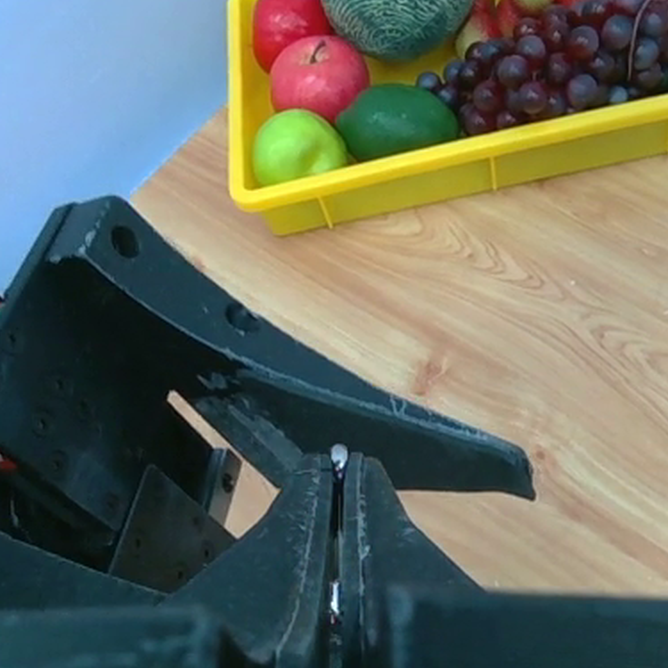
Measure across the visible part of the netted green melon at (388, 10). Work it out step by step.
True size ≈ 10.8 cm
Opposite edges: (325, 10), (469, 10)
Size in pixels = 469 - 325 = 144 px
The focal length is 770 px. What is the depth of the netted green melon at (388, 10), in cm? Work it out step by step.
Distance = focal length · true size / size in pixels = 770 · 10.8 / 144 = 57.8 cm
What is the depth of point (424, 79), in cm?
58.4
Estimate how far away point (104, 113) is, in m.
0.659
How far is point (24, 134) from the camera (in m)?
0.615
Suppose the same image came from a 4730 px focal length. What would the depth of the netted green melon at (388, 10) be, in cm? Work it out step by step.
Distance = focal length · true size / size in pixels = 4730 · 10.8 / 144 = 354.8 cm
